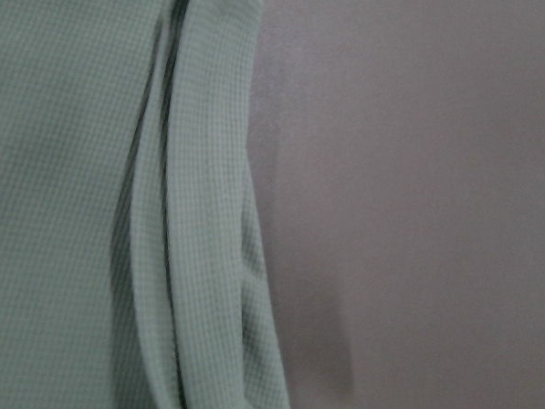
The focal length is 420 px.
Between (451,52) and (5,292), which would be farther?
(451,52)

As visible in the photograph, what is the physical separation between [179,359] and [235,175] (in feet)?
0.231

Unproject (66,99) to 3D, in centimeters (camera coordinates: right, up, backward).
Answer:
(-7.4, 3.7, -15.0)

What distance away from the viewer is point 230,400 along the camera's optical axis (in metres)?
0.148

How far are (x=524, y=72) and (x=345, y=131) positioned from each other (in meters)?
0.125

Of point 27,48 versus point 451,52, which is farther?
point 451,52

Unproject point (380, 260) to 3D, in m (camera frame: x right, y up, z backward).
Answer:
(0.048, -0.025, -0.187)

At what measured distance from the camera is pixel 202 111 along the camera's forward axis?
6.52 inches

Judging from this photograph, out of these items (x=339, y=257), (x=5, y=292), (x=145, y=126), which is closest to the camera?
(x=5, y=292)

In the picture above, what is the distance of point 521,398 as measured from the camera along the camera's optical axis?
203 millimetres

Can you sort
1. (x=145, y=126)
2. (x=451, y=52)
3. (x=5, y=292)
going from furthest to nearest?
(x=451, y=52), (x=145, y=126), (x=5, y=292)

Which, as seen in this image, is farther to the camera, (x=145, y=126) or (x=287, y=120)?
(x=287, y=120)

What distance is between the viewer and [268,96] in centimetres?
18.1

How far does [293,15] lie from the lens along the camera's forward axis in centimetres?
19.3

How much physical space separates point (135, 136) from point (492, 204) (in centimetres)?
17.4

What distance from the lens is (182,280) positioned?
15.0 cm

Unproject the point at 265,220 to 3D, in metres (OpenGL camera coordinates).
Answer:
(-0.003, -0.006, -0.171)

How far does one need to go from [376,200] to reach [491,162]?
0.074 metres

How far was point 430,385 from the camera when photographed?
0.186 m

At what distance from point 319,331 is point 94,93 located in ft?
0.416

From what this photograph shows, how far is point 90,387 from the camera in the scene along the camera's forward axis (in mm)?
139

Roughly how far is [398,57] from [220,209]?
122 mm

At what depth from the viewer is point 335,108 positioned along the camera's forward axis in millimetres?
192
